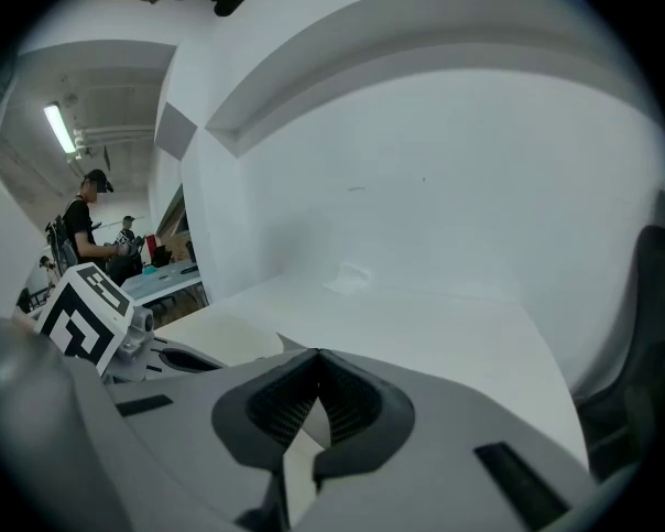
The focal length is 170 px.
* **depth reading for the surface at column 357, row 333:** 31.1 cm.
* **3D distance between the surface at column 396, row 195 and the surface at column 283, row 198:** 40.1 cm.
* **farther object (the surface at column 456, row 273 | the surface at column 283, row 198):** The surface at column 283, row 198.
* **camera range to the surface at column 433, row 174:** 32.7 cm.
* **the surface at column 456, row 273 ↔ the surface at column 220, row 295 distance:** 95.1 cm.
